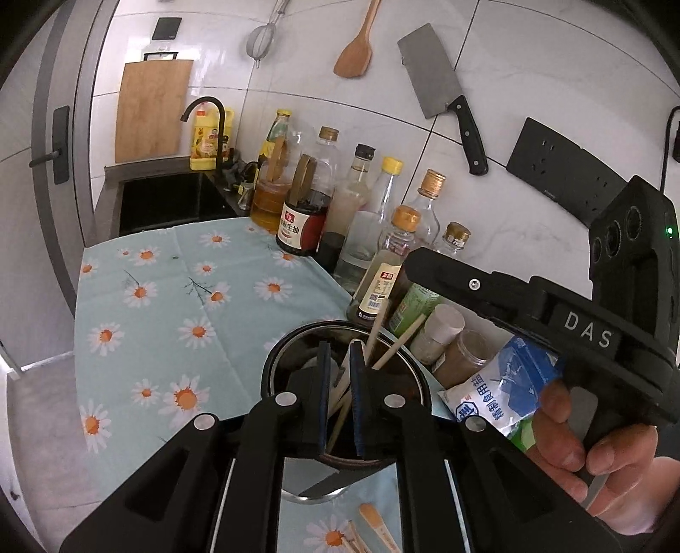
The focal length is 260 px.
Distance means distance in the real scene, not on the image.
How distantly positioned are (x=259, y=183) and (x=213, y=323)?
1.120 ft

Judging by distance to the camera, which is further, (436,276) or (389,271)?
(389,271)

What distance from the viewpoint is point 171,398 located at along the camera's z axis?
23.5 centimetres

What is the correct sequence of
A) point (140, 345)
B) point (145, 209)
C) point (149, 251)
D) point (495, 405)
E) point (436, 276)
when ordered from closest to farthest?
point (436, 276) → point (140, 345) → point (495, 405) → point (149, 251) → point (145, 209)

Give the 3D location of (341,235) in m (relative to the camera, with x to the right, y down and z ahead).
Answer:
(-0.002, -0.091, 0.472)

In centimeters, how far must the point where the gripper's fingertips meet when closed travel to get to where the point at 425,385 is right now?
7.7

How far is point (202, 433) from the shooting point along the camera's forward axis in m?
0.060

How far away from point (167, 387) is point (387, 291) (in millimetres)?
327

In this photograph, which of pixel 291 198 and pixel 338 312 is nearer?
pixel 338 312

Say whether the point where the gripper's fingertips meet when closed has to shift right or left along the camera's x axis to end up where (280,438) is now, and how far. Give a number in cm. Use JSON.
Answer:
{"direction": "left", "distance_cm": 1.7}

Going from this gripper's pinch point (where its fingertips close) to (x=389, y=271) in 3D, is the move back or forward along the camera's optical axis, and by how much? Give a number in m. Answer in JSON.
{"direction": "forward", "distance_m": 0.229}

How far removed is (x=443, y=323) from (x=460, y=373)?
8.2 cm

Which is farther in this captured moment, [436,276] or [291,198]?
[291,198]

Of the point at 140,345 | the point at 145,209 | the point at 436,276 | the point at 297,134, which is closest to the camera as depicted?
the point at 436,276

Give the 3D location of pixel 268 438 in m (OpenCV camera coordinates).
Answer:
(-0.020, 0.042, 0.061)

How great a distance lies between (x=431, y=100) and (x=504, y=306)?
38.5cm

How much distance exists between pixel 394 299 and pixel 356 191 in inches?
7.57

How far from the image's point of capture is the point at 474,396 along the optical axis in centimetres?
30.7

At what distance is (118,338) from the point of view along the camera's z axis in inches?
10.11

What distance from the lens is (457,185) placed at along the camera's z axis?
350mm

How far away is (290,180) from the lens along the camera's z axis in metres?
0.524

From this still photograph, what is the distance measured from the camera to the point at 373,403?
8.3 cm

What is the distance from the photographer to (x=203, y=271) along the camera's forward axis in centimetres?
41.4

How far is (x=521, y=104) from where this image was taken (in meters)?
0.233

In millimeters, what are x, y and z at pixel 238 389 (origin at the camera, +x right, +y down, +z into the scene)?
(-123, 125, 279)

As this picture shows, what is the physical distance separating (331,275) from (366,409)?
1.429 feet

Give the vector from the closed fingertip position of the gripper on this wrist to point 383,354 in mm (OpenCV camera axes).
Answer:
(31, 18, 60)
